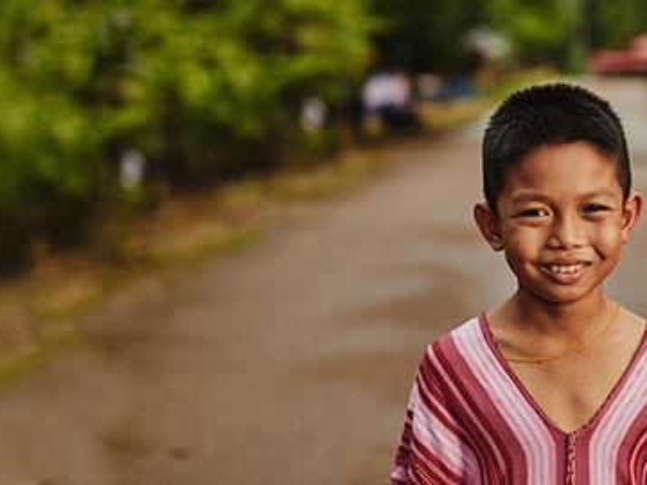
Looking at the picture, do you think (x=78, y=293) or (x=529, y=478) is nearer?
(x=529, y=478)

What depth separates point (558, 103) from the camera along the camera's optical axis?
2587mm

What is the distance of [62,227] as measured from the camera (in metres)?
12.3

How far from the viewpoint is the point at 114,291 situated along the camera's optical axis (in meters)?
10.9

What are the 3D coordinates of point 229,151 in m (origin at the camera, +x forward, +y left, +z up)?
(19.48, 1.29, 1.24)

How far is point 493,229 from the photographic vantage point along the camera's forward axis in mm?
2694

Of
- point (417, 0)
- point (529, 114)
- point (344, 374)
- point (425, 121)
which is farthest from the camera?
point (425, 121)

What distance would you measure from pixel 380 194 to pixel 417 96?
703 inches

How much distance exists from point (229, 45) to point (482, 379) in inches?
455

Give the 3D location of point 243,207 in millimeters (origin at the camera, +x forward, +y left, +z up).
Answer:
(17088, 957, 420)

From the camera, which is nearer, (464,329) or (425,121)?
(464,329)

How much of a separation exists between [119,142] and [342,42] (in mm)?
7810

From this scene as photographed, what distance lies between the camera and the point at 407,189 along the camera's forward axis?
19233 mm

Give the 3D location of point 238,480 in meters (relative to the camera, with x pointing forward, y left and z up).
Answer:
(5.76, 0.34, -0.96)

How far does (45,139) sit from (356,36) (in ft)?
35.3

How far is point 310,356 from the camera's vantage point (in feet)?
27.6

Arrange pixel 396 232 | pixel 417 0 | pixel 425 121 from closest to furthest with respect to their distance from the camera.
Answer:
pixel 396 232, pixel 417 0, pixel 425 121

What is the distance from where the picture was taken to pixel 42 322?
9.72 meters

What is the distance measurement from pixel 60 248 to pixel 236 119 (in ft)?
11.1

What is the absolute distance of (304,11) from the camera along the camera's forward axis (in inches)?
748

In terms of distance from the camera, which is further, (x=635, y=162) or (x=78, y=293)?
(x=635, y=162)

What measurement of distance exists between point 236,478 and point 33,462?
42.1 inches

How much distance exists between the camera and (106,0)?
440 inches
